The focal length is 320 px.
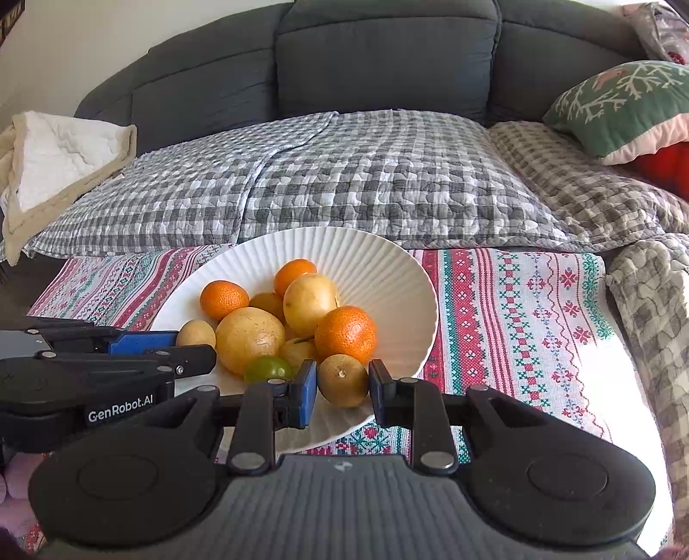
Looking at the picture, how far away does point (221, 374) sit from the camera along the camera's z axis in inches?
8.13

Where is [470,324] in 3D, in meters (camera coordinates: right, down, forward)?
(0.096, 0.024, 0.226)

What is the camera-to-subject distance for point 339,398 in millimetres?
133

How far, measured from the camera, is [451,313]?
0.238 m

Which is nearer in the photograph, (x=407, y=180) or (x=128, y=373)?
(x=128, y=373)

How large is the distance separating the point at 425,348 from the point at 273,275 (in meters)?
0.157

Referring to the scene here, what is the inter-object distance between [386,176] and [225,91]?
725mm

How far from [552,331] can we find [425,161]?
0.788 feet

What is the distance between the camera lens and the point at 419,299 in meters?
0.208

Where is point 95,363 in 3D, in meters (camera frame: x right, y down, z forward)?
(-0.100, 0.029, 0.099)

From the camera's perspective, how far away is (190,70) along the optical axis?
29.39 inches

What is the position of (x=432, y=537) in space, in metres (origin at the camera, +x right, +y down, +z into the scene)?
(0.014, 0.037, 0.037)

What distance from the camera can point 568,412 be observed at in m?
0.155

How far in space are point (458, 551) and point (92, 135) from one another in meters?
1.395

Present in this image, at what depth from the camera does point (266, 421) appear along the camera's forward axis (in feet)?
0.237

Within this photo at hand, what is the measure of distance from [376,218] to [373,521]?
29.5cm

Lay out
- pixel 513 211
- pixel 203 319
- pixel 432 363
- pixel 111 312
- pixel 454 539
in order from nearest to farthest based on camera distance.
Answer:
pixel 454 539
pixel 432 363
pixel 203 319
pixel 513 211
pixel 111 312

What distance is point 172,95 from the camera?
77.5 centimetres

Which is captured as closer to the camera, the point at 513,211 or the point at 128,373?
the point at 128,373

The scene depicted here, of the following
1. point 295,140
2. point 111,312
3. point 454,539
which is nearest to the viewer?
point 454,539

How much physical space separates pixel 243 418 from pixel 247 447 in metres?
0.012

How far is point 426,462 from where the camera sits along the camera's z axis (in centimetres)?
5.6

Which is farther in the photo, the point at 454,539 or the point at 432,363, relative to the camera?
the point at 432,363
